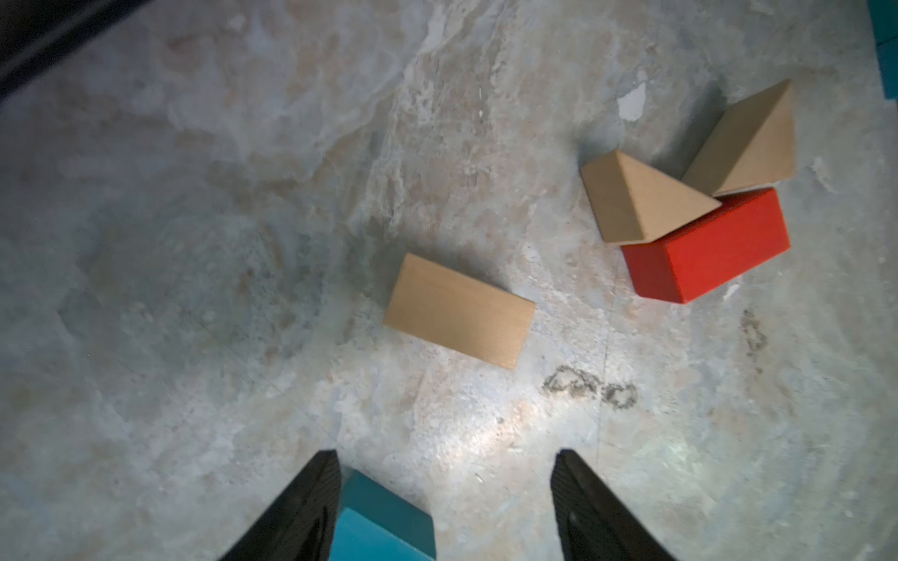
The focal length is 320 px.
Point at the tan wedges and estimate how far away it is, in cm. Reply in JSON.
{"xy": [636, 204], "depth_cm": 13.7}
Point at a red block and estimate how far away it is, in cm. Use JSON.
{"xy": [709, 248], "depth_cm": 14.3}
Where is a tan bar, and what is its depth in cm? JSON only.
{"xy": [459, 311], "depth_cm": 12.9}
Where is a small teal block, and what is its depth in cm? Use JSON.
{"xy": [383, 519], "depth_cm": 14.4}
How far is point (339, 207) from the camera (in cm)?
14.8
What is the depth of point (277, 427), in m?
0.154
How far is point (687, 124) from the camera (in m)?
0.164
